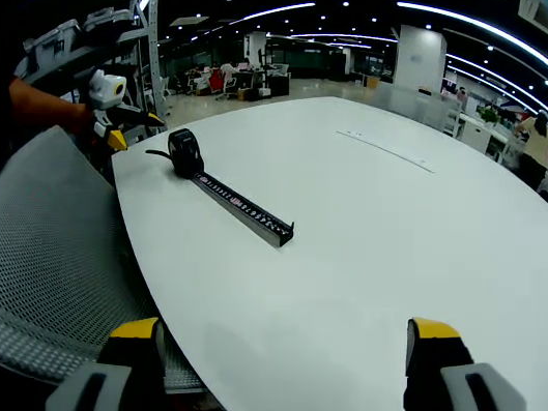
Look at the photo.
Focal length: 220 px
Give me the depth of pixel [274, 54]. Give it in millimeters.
5228 millimeters.
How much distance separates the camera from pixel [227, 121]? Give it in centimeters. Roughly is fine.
69 centimeters.
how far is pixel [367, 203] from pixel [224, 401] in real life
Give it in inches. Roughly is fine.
13 inches.
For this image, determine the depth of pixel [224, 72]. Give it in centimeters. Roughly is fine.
458 centimeters.
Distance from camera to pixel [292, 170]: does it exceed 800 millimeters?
Nope.
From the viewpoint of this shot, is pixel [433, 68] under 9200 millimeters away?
Yep.
